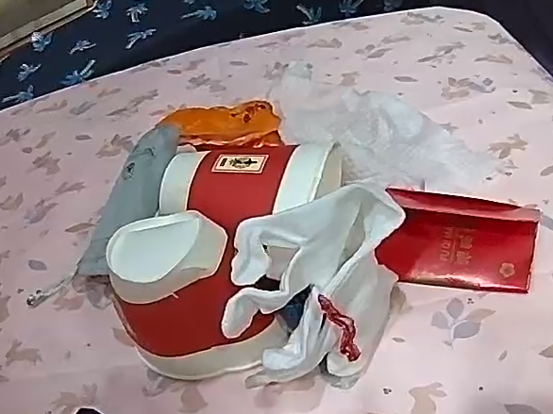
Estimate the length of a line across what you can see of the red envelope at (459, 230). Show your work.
True size ≈ 5.3 cm
Edges: (452, 288), (464, 196)
Size in the image = √((464 - 452)² + (288 - 196)²) = 93 px
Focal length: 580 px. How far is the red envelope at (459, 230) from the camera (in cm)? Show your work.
Depth = focal length · true size / size in the image = 580 · 5.3 / 93 = 33.1 cm
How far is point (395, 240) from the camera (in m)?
0.333
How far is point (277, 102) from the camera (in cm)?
35.6
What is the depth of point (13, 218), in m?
0.417
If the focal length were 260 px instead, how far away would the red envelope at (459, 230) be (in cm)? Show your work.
Depth = focal length · true size / size in the image = 260 · 5.3 / 93 = 14.8 cm
